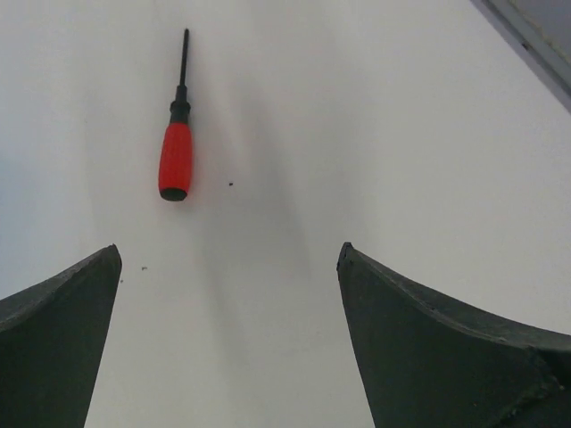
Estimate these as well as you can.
With the gripper as reference, the screwdriver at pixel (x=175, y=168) sits to the left.
